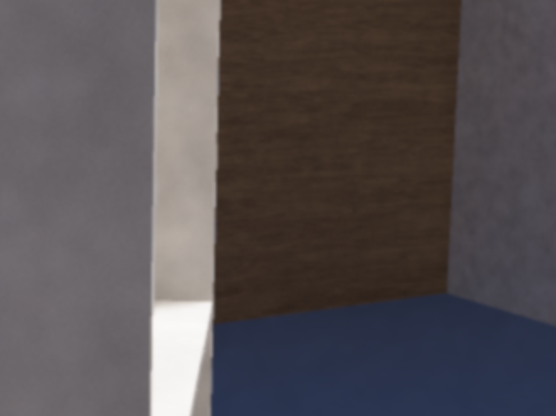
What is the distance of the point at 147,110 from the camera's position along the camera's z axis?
328 mm

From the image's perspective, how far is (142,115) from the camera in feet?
1.078

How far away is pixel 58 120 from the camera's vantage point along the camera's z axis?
32.9 centimetres

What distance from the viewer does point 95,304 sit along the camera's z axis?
33.6 cm
